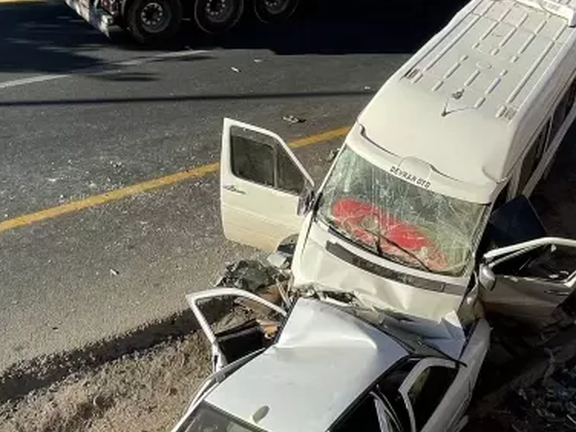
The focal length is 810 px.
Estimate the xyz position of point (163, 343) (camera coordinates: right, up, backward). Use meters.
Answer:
(-1.07, -1.09, -7.31)

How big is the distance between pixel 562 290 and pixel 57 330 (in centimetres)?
429

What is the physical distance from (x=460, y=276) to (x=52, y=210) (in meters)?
4.53

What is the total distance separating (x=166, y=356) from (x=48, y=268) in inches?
64.1

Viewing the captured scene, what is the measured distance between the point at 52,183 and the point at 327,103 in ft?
13.5

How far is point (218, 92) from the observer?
37.9ft

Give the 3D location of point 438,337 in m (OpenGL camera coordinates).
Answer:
(1.15, -0.90, -6.19)

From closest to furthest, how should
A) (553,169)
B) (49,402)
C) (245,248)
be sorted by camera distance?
(49,402), (245,248), (553,169)

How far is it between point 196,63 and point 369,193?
6.44 m

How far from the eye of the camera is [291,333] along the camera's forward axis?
5.77 m

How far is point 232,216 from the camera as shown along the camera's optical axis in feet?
24.7

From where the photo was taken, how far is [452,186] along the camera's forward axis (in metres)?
6.48

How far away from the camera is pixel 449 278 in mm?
6359

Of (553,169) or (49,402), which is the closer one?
(49,402)

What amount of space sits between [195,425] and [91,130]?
19.2 ft

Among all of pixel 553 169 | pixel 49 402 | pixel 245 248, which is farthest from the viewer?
pixel 553 169

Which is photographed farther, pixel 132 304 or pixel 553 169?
pixel 553 169

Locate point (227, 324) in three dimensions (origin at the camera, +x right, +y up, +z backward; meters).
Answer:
(-0.48, -0.86, -6.77)

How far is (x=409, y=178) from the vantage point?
662 cm

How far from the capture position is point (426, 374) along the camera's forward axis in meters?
5.68

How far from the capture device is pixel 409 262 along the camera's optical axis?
648 centimetres

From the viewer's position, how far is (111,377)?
22.8 feet
